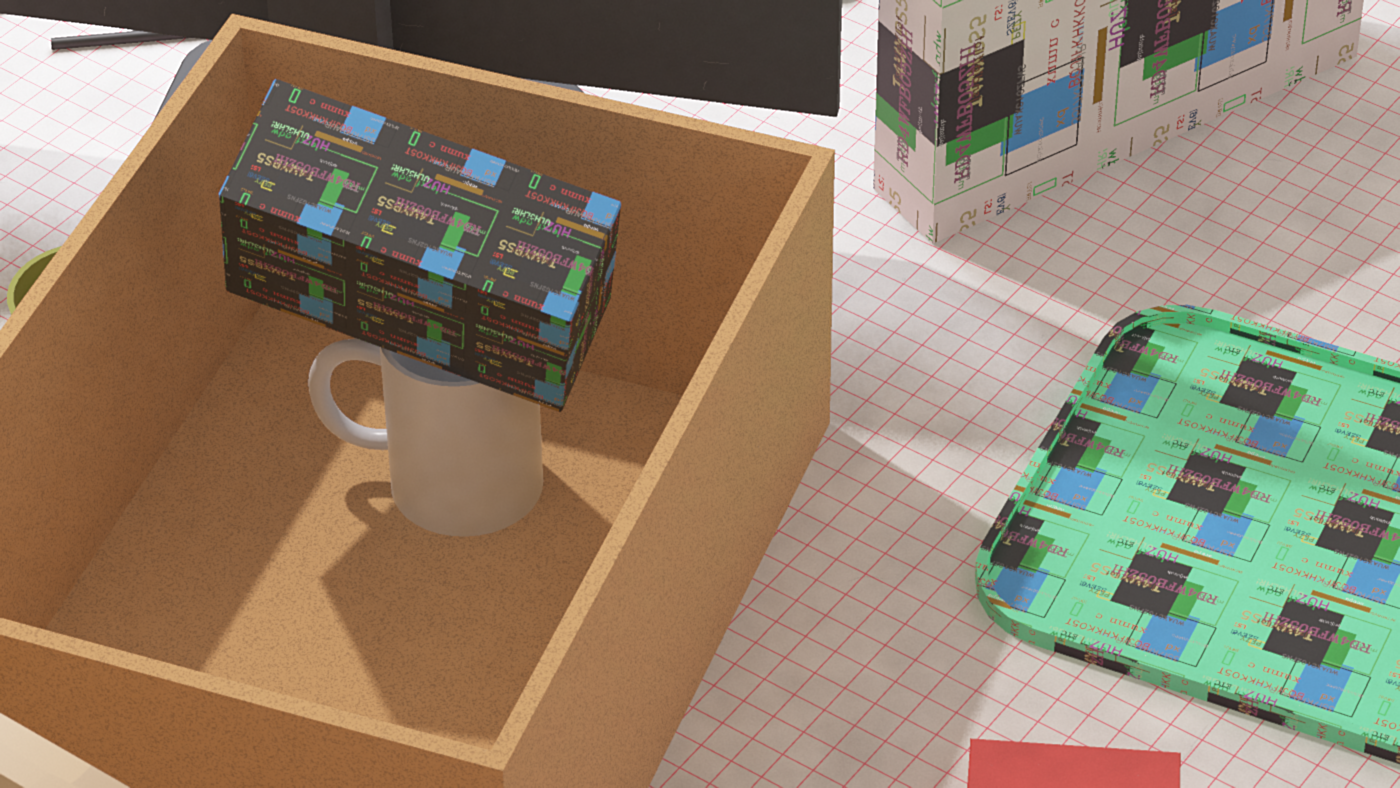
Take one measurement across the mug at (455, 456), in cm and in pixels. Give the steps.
Physical size ≈ 11.3 cm
Edges: (313, 405), (541, 488)
Apparent size = √((541 − 313)² + (488 − 405)²) = 243 px
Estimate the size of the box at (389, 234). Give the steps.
Physical size ≈ 17.9 cm
Edges: (228, 176), (604, 312)
Apparent size = √((604 − 228)² + (312 − 176)²) = 400 px
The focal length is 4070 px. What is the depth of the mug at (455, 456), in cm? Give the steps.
Depth = focal length × physical size / apparent size = 4070 × 11.3 / 243 = 189.3 cm
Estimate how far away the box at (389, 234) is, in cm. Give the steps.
Depth = focal length × physical size / apparent size = 4070 × 17.9 / 400 = 182.1 cm
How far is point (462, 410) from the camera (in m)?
1.846
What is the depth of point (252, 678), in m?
1.834
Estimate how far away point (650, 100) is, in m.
2.142
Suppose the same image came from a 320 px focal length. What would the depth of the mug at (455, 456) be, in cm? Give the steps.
Depth = focal length × physical size / apparent size = 320 × 11.3 / 243 = 14.9 cm
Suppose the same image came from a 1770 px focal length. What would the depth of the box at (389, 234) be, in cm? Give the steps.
Depth = focal length × physical size / apparent size = 1770 × 17.9 / 400 = 79.2 cm
